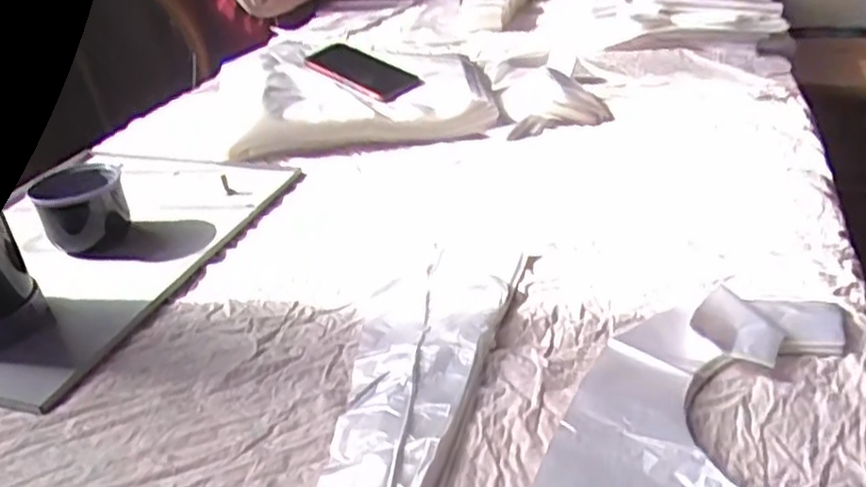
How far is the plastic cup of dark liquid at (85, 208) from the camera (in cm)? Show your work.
Opposite edges: (36, 211), (121, 171)
Real span ~ 10.2 cm
Span in the image = sqrt((121 - 36)**2 + (211 - 171)**2) = 94 px
Focal length ~ 730 px
Distance = focal length * real span / span in the image = 730 * 10.2 / 94 = 79.2 cm
